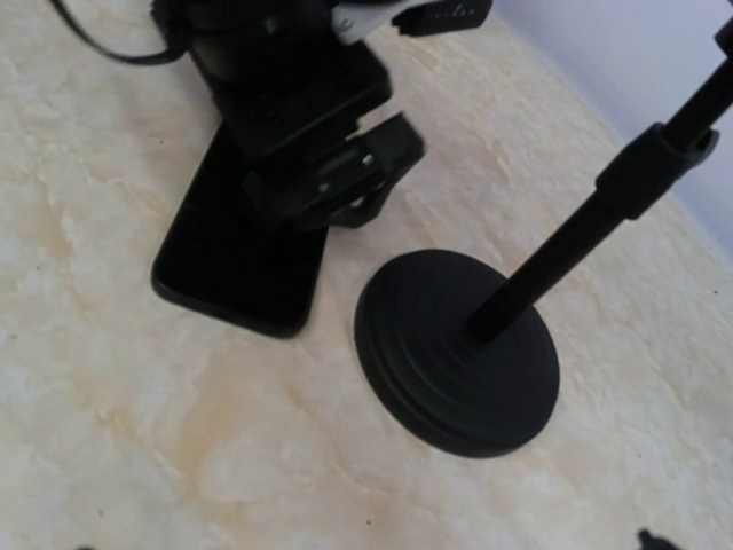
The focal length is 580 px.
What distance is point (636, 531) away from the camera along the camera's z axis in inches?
10.64

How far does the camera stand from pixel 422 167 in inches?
14.70

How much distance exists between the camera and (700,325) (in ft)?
1.350

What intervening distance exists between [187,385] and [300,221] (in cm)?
8.0

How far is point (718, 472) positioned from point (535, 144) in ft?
0.923

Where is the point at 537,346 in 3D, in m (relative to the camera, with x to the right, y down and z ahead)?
(0.091, 0.036, 0.292)

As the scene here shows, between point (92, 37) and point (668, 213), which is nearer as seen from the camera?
point (92, 37)

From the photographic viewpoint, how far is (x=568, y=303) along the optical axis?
0.355 metres

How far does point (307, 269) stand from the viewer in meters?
0.272

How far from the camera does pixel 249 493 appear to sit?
20.7cm

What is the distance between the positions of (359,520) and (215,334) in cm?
9.6

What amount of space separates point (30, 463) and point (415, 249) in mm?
219

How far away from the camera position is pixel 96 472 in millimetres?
188

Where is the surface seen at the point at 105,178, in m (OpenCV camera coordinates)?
(-0.122, -0.046, 0.264)

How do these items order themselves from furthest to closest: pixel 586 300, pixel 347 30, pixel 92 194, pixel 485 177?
pixel 485 177 → pixel 586 300 → pixel 92 194 → pixel 347 30

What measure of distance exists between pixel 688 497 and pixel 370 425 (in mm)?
203

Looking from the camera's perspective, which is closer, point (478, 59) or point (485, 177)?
point (485, 177)

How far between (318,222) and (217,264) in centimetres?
5.0

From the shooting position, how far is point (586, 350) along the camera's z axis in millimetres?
336

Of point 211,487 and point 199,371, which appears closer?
point 211,487

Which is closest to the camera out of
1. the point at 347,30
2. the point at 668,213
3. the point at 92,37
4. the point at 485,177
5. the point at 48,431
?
the point at 48,431

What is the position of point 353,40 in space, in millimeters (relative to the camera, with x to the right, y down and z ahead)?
(-3, -93, 222)

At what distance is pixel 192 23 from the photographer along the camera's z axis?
187 millimetres
